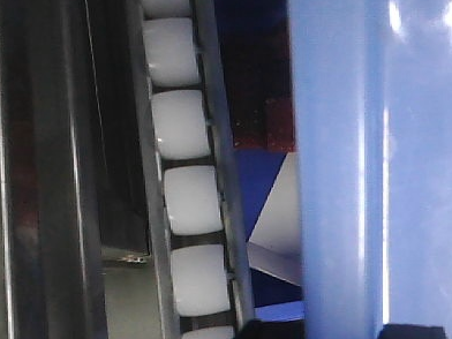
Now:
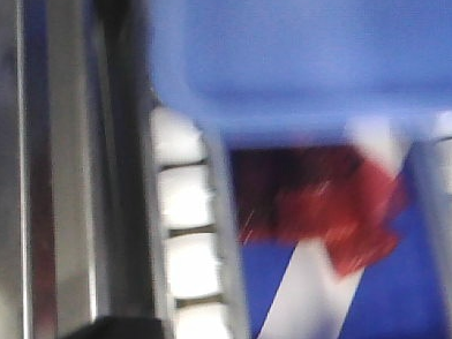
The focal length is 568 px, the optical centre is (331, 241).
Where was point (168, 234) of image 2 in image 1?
[152, 85]
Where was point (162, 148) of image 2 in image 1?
out of view
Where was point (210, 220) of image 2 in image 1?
[195, 74]
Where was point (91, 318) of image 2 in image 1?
[72, 162]
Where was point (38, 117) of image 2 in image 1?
out of view
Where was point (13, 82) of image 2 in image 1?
out of view
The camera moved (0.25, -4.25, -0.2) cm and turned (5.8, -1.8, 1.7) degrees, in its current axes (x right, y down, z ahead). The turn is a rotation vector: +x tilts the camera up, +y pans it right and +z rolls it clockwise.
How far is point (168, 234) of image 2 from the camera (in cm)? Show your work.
Same point in image 1: (152, 85)
Lens distortion: small
Corrected for the turn = (152, 85) rotated by (-5.8, 1.8, -1.7) degrees = (172, 151)
Shift in y = 151 - 234 = -83 px
Pixels from centre = 151 - 241 = -90 px
Depth = (focal length * move down - pixels from centre * move ahead) / shift = (568 * (-4.25) - (-90) * (-0.2)) / (-83) = (-2414 - 18) / (-83) = -2432 / (-83) = 29.3 cm
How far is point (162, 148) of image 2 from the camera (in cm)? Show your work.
Same point in image 1: out of view, so can't triangulate
Estimated depth ~ 30.2 cm
